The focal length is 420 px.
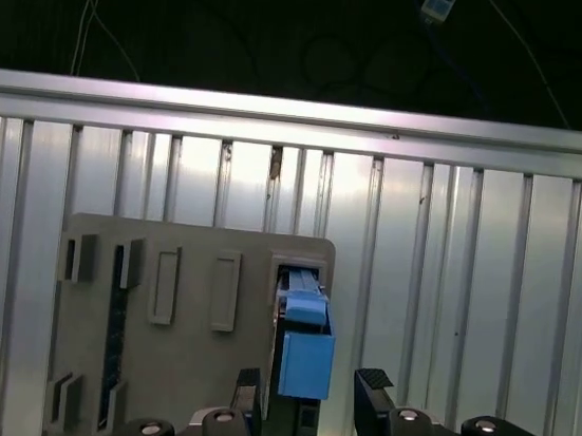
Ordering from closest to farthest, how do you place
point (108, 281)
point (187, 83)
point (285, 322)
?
point (285, 322) < point (108, 281) < point (187, 83)

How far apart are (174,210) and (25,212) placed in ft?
0.393

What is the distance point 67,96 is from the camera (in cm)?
32.9

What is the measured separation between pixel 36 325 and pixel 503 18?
1.313 meters

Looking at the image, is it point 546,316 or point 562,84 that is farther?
point 562,84

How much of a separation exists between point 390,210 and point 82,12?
1.211 meters

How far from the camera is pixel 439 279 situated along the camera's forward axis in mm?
335

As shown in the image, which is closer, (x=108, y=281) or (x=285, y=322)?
(x=285, y=322)

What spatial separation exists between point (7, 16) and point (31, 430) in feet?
4.165

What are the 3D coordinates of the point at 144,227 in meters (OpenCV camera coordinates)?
(-0.113, 0.007, 0.321)

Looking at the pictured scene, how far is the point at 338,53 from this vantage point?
1.157m

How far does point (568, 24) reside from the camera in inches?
45.89

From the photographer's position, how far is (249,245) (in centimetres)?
32.1

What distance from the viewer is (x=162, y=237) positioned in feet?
1.052

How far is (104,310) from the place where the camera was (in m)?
0.320

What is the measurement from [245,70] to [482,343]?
1.010 metres

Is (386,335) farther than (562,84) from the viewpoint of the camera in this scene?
No

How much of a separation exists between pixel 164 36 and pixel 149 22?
0.058 meters

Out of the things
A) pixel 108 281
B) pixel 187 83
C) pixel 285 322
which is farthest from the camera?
pixel 187 83

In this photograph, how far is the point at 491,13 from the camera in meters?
1.160

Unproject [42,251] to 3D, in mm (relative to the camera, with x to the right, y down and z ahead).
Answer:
(-198, 27, 329)

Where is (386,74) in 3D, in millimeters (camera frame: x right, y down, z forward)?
(261, -396, 1159)

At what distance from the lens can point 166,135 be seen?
33.0 cm
